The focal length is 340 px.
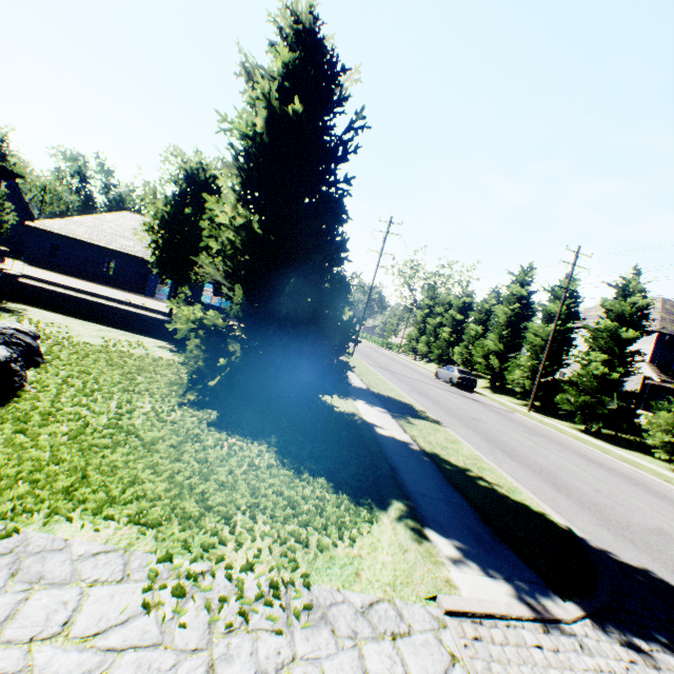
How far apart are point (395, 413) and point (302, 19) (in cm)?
1126

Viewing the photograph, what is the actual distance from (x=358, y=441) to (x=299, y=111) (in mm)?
7511

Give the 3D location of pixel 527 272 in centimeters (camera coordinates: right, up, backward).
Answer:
(1780, 607, -3156)

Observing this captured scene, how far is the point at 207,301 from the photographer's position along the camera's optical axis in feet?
139

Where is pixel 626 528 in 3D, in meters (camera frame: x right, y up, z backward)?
(6.05, -4.00, -7.05)

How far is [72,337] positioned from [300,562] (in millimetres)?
9807

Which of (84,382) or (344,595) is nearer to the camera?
(344,595)

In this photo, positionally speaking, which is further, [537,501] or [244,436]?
[537,501]

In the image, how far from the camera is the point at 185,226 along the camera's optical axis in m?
14.2

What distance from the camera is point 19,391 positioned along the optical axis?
5297mm

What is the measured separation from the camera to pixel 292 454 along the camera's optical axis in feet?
19.8

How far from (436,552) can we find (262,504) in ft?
7.29

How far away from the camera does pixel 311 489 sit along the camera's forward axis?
195 inches

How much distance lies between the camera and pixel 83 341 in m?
9.33

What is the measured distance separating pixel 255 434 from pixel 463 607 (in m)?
4.21

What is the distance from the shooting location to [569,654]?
3.20 meters

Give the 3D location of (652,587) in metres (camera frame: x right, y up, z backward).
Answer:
(4.61, -3.65, -4.92)

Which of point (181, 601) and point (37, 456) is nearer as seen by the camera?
point (181, 601)

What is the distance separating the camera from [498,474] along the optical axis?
7.87 m

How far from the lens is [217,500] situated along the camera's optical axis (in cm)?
402

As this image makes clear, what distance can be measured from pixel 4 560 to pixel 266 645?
7.01 ft

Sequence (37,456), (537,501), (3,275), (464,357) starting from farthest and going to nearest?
1. (464,357)
2. (3,275)
3. (537,501)
4. (37,456)

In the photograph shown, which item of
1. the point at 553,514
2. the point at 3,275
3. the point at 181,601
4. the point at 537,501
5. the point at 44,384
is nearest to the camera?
the point at 181,601
